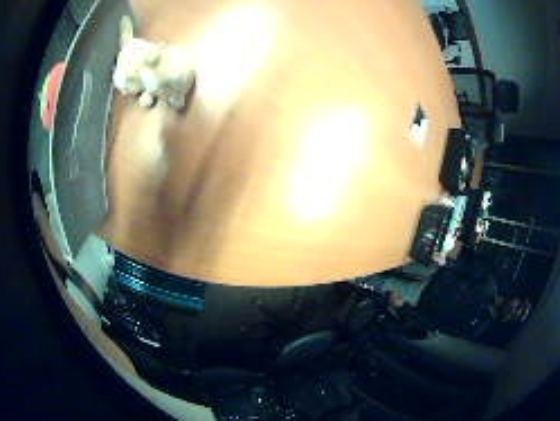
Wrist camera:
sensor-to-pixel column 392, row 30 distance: 26 cm
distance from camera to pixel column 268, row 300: 164 cm
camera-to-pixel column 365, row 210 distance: 50 cm
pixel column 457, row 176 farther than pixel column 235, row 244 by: 26 cm
